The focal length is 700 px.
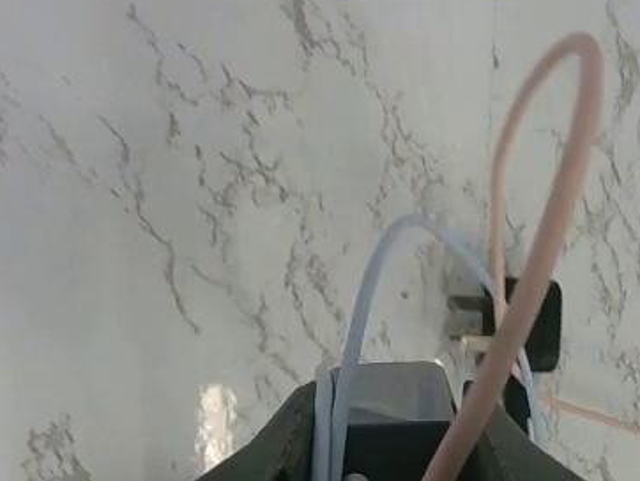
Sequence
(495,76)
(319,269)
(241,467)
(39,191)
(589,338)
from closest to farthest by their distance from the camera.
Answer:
1. (241,467)
2. (39,191)
3. (319,269)
4. (495,76)
5. (589,338)

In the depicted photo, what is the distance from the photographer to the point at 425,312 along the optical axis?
0.26 m

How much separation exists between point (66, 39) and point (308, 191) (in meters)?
0.08

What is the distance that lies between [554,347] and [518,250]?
44 millimetres

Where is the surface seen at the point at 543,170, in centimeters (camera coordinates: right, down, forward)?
(9.1, -2.8, 27.7)

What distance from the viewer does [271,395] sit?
9.23 inches

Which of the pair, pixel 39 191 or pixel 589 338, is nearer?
pixel 39 191

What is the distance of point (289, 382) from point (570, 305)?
0.420ft

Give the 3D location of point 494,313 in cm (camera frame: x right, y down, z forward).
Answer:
(6.8, 2.8, 26.3)

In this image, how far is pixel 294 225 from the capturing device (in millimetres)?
237

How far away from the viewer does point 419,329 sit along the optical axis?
256mm

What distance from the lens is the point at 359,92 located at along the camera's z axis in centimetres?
24.5

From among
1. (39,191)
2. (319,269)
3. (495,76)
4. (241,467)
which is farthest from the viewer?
(495,76)

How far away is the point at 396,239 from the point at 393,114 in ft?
0.14

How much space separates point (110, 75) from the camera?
0.703ft

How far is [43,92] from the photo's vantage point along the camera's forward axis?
0.21 m

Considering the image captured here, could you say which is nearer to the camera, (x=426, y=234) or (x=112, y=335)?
(x=112, y=335)

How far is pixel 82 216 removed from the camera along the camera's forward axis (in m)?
0.21

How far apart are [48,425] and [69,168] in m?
0.07

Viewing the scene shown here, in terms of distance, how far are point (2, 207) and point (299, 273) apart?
8.9cm

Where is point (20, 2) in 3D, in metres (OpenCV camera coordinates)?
(-0.080, -0.064, 0.206)

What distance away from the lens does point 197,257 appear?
22.5cm

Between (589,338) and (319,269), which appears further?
(589,338)
